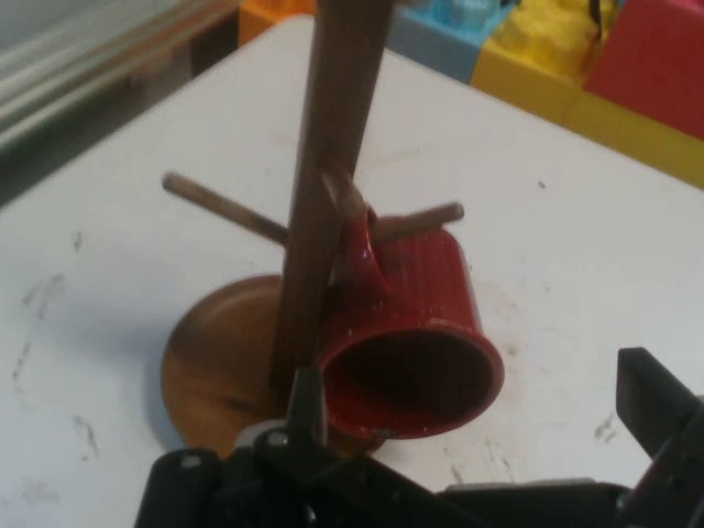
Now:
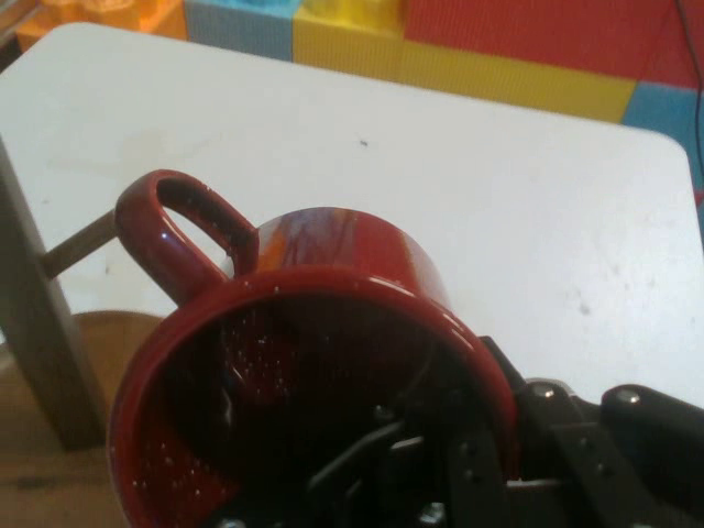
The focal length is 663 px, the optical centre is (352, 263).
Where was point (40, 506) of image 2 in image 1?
[244, 423]
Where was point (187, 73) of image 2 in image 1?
[395, 84]
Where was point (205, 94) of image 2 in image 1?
[407, 107]
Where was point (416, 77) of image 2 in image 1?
[582, 126]
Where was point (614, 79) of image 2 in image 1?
out of view
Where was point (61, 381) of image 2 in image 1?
[300, 330]
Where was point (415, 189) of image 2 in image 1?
[581, 240]
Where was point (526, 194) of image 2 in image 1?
[684, 270]
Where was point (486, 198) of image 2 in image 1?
[646, 265]
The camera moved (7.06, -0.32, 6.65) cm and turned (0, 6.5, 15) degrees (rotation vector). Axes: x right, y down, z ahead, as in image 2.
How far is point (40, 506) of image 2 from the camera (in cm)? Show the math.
Same point in image 1: (244, 423)
Lens distortion: small
With the camera's turn undone = (244, 423) rotated by (0, -6.5, -15) degrees = (213, 459)
Shift in x = 213 - 40 = 173 px
Pixels from centre = 213 - 352 = -139 px
Depth = (focal length * move right - pixels from centre * move ahead) / shift = (663 * 7.06 - (-139) * 6.65) / 173 = (4680.78 - (-924.35)) / 173 = 5605.13 / 173 = 32.4 cm
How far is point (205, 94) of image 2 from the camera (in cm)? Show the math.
Same point in image 1: (407, 107)
Lens distortion: small
With the camera's turn undone = (407, 107) rotated by (0, -6.5, -15) degrees = (290, 108)
Shift in x = 290 - 205 = 85 px
Pixels from centre = 290 - 352 = -62 px
Depth = (focal length * move right - pixels from centre * move ahead) / shift = (663 * 7.06 - (-62) * 6.65) / 85 = (4680.78 - (-412.3)) / 85 = 5093.08 / 85 = 59.9 cm
